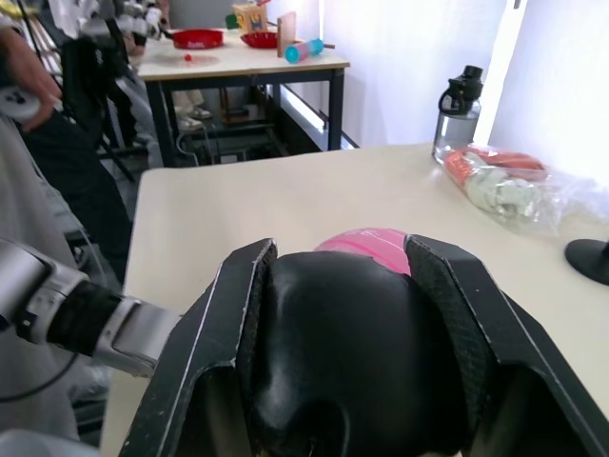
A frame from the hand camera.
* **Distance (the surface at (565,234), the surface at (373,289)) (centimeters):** 68
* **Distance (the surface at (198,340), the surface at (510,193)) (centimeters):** 68
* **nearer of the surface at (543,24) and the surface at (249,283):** surface at (249,283)
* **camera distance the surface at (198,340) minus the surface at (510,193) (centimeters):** -57
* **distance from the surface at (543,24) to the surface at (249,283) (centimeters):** 97
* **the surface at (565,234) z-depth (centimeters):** 61
